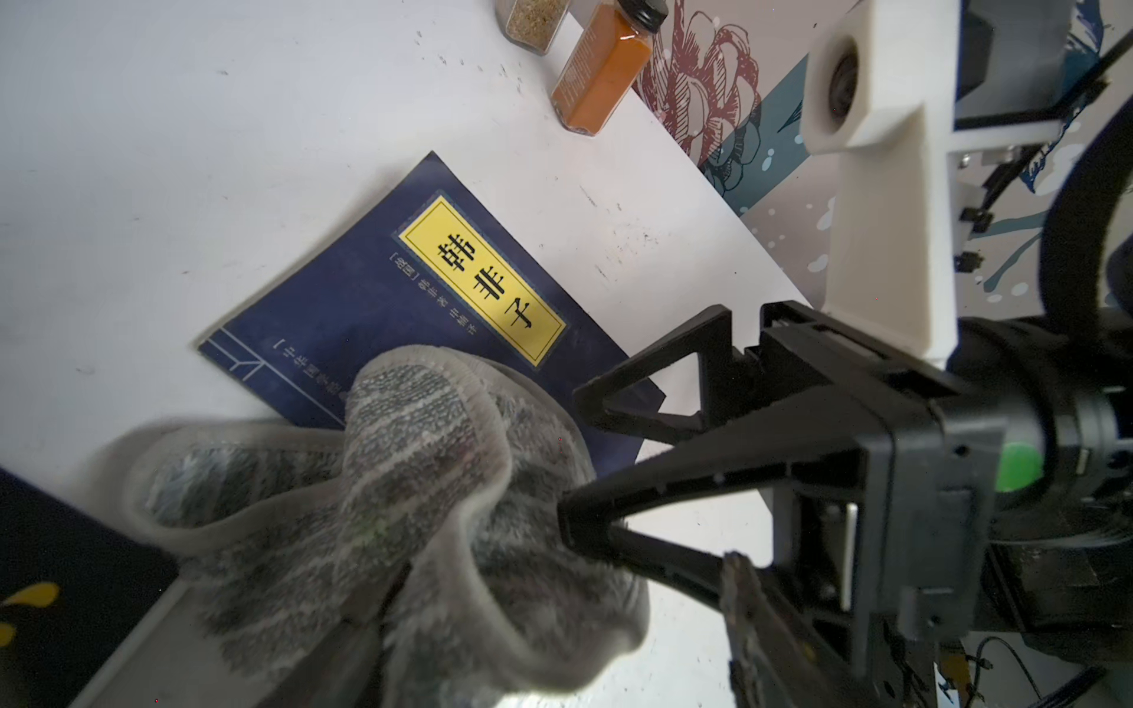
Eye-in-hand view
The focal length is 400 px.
1. Could you work out how the yellow title label near x=442, y=239 must move to reach the navy book near x=426, y=276, in terms of the camera's left/right, up/down and forward/back? Measure in m.
0.006 left, then 0.018 down, then 0.005 back
2. If the robot picked up the navy book and carried it over to the grey fuzzy cloth near x=292, y=514, would it move up or down in the image?
down
3. Fingers open to 0.05 m. Is the yellow title label too wide for them? Reply YES or NO.
NO
4. Tell me which way the grey fuzzy cloth near x=292, y=514 should move sideways to be centred in the frame.
right
5. Does the yellow title label lie closer to the camera than the grey fuzzy cloth near x=292, y=514, or farther from it?
farther
